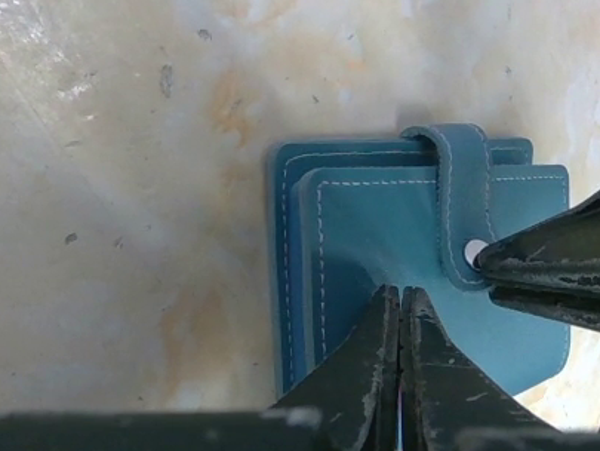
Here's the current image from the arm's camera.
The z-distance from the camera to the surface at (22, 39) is 11.4 centimetres.
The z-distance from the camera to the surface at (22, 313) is 11.7 centimetres.
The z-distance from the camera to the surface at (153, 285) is 13.1 centimetres.
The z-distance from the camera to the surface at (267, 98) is 14.4 centimetres.
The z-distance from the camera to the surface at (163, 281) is 13.2 centimetres.
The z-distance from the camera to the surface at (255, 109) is 14.2 centimetres.
